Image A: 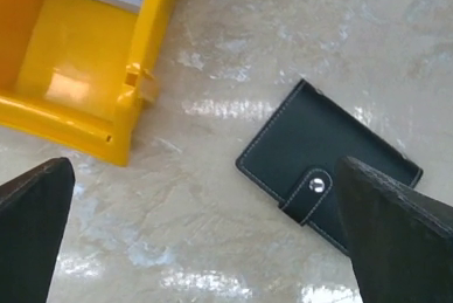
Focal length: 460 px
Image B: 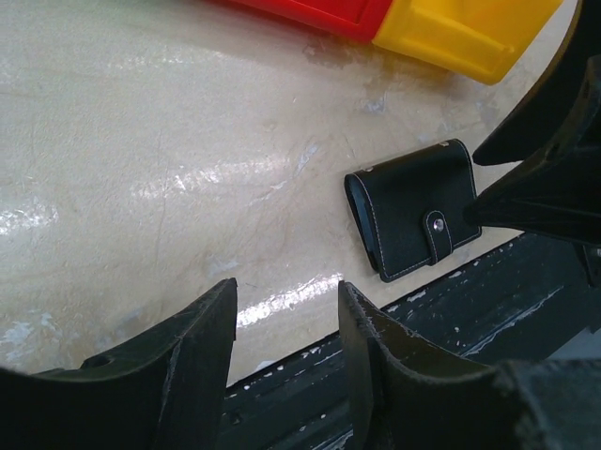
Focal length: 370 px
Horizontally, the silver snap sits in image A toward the right.
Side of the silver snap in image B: right.
